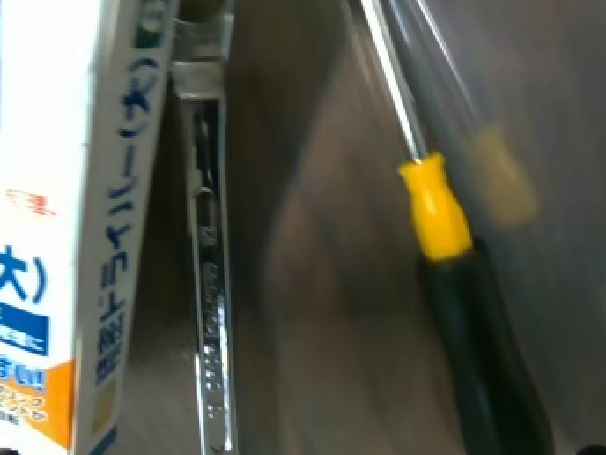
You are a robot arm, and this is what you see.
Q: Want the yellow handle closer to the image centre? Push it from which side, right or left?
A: right
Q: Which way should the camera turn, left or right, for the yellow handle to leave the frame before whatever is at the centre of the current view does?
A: left
